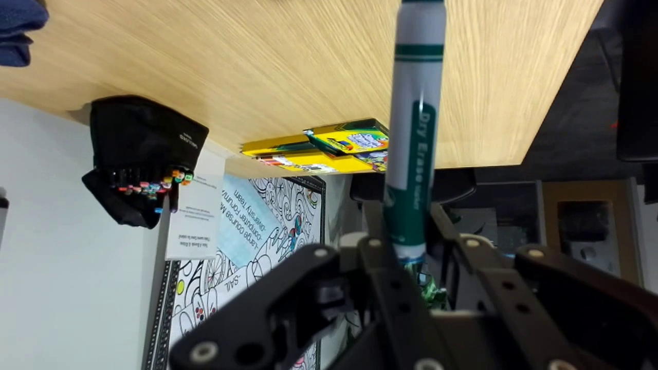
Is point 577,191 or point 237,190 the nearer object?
point 237,190

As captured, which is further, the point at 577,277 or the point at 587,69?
the point at 587,69

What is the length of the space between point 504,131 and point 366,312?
2.508 ft

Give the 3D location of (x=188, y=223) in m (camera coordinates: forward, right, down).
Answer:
(0.875, -0.333, 0.087)

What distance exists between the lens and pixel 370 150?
887 millimetres

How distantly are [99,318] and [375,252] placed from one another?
0.951m

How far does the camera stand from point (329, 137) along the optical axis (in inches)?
31.10

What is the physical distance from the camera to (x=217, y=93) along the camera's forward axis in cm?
62.0

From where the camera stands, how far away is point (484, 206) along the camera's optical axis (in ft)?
15.360

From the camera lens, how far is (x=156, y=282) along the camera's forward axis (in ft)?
3.321

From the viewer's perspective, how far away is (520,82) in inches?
22.21

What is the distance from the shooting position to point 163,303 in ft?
3.427

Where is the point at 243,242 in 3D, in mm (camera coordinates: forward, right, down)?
(1427, -335, 214)

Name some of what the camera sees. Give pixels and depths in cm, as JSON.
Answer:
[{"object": "marker", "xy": [415, 123], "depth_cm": 13.1}]

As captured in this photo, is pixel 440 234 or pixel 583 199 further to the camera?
pixel 583 199

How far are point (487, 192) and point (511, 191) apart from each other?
0.273m

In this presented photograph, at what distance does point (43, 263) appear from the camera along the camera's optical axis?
73.5cm

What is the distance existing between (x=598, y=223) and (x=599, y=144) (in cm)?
125.4
